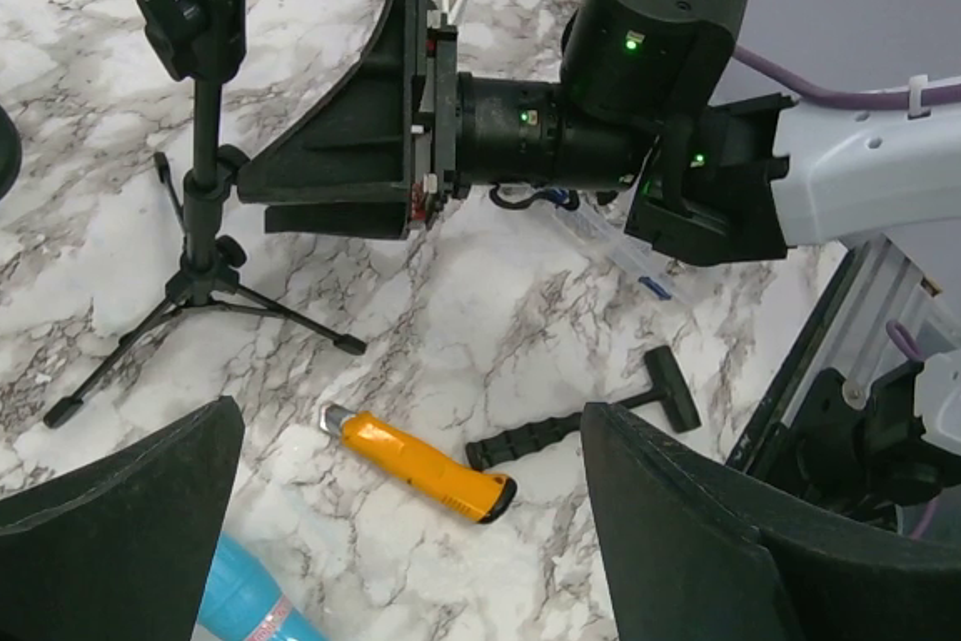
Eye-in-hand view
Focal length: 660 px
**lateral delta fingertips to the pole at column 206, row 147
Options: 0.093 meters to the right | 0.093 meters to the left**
0.093 meters to the left

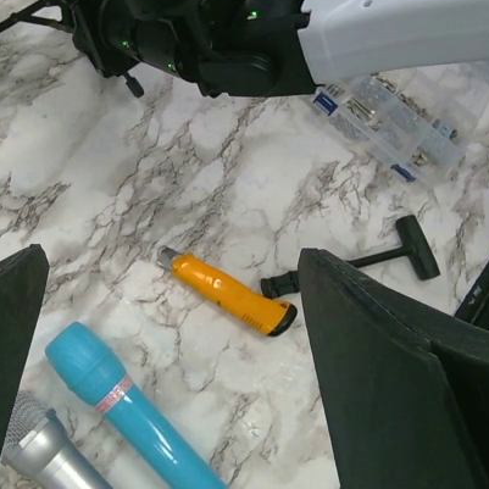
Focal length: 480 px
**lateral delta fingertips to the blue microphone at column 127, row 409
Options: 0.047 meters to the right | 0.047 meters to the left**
0.047 meters to the left

